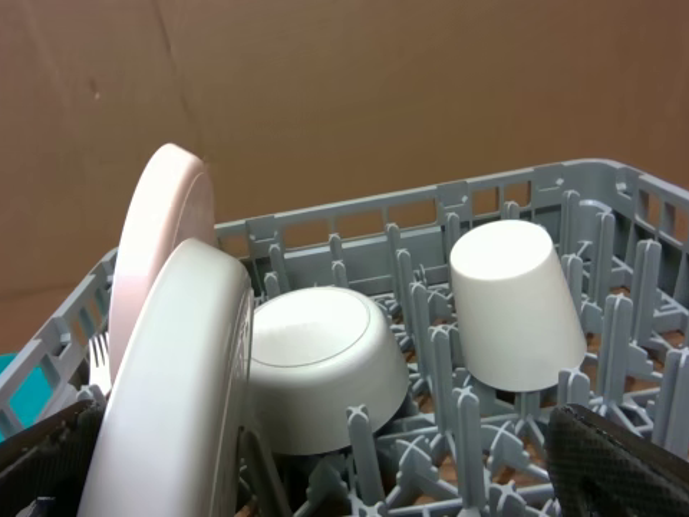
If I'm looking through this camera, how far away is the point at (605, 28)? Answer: 54.5 cm
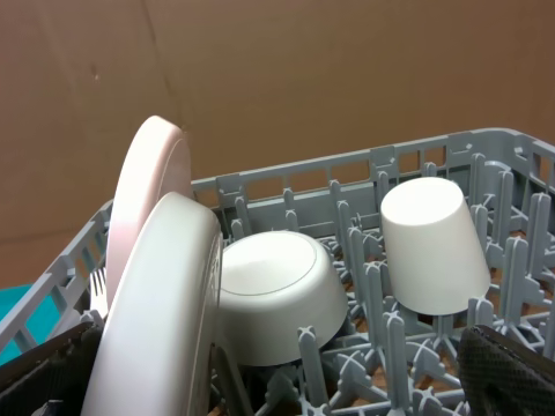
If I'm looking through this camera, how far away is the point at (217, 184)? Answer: 45.8 cm
